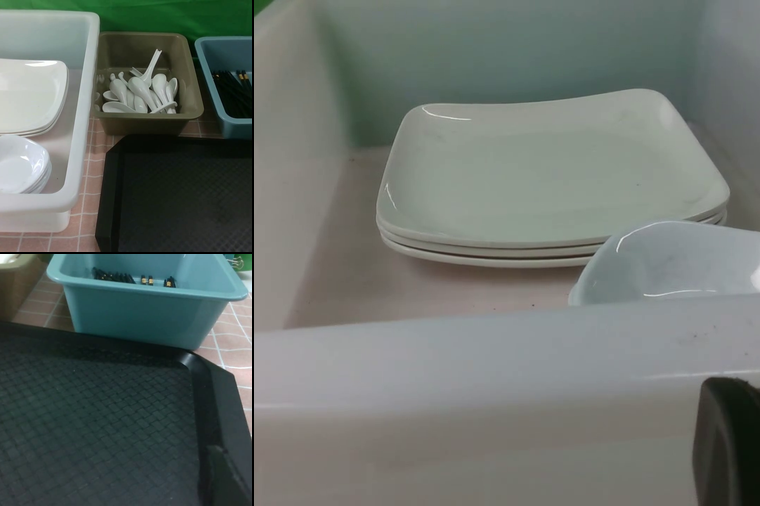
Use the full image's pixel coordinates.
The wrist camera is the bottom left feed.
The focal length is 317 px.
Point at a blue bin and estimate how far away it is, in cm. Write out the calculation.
Location: (143, 313)
Edge pixels: (67, 302), (228, 302)
Apparent size = 228 - 67 = 161 px
True size ≈ 18.5 cm
Depth = focal length × true size / apparent size = 317 × 18.5 / 161 = 36.4 cm
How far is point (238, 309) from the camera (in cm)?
56.0
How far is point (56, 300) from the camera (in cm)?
49.1
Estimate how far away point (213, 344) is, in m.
0.45
